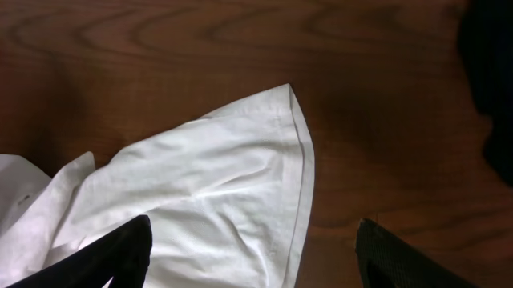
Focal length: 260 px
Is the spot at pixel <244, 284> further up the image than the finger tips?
No
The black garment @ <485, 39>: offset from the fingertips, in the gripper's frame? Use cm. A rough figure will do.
Right 25cm, up 6cm, forward 23cm
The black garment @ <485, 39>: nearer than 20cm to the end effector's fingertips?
No
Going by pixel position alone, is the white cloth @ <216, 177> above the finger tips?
Yes
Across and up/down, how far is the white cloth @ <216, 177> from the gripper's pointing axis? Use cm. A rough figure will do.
Left 4cm, down 9cm
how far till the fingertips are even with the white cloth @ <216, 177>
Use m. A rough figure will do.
About 0.19m
